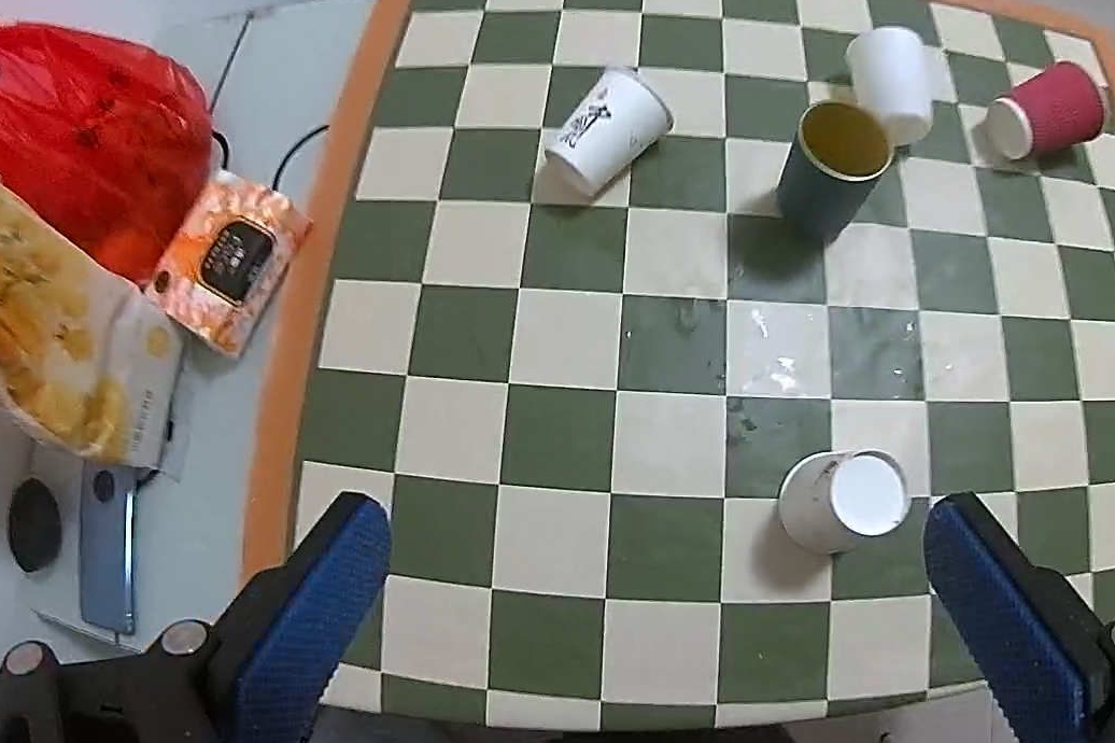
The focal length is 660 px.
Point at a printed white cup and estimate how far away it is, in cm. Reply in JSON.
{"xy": [607, 131], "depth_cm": 53.1}
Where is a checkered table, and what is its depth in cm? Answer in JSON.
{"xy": [542, 436], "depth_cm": 50.2}
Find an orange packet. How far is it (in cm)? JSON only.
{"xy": [233, 264], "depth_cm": 46.1}
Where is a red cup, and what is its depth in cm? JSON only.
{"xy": [1048, 110], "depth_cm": 56.6}
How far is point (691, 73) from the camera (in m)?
0.638
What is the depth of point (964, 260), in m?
0.573
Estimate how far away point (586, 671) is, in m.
0.434
